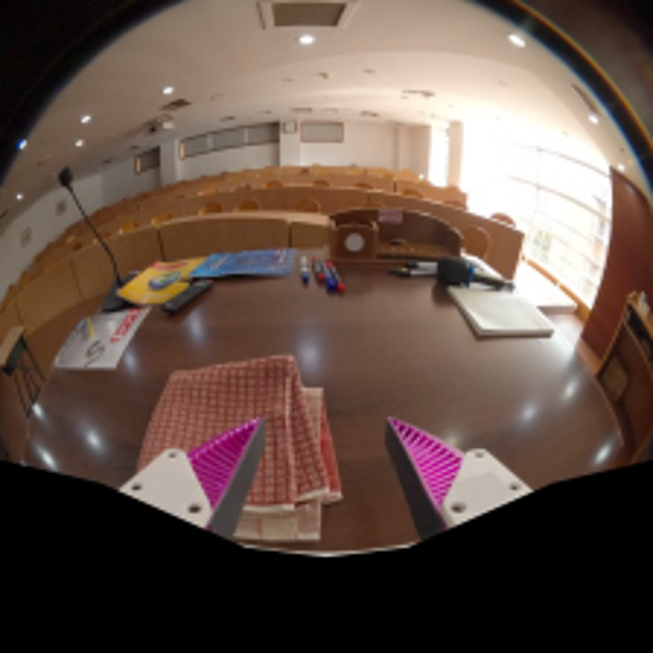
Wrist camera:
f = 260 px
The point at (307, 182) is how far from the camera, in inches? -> 151 in.
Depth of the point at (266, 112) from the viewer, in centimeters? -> 409 cm.
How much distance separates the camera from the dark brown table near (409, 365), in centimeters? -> 36 cm.
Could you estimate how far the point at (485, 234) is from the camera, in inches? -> 68 in.
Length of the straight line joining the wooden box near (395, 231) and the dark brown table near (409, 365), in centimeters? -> 52 cm.
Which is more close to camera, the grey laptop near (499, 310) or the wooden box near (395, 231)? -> The grey laptop.
